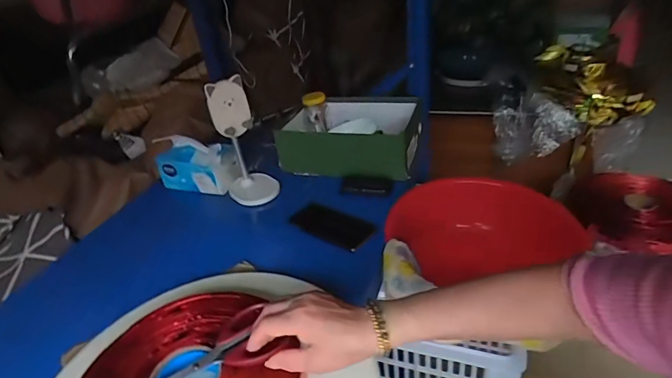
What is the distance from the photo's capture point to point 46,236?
1.142 m

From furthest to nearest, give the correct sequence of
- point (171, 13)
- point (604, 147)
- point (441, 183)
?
point (171, 13) → point (604, 147) → point (441, 183)

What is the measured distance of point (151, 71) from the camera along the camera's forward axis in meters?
1.407

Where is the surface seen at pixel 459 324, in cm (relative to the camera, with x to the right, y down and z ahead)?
(11.8, 13.0, 39.0)

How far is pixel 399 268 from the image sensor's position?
2.088 feet

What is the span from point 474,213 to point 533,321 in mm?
437

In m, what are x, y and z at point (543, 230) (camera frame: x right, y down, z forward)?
(0.406, 0.081, 0.796)

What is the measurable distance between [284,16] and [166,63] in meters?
0.837

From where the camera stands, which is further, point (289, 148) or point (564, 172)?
point (564, 172)

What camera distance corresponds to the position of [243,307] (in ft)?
1.740

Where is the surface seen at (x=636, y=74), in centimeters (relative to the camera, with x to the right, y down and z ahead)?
(90.5, -34.4, 122.7)

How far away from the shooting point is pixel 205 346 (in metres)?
0.487

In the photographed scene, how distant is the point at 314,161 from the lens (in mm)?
913

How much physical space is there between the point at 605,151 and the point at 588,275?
124.1 cm

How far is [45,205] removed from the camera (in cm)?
114.7

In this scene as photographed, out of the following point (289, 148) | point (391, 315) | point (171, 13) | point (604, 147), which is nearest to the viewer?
point (391, 315)

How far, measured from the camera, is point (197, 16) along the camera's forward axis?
3.865 feet

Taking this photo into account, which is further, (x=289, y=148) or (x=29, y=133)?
(x=29, y=133)

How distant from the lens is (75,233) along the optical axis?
3.708 feet

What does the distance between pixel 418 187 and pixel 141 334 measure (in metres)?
0.524

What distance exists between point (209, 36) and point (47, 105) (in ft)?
2.604

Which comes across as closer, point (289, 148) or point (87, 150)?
point (289, 148)

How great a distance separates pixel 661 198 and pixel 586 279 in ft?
3.325
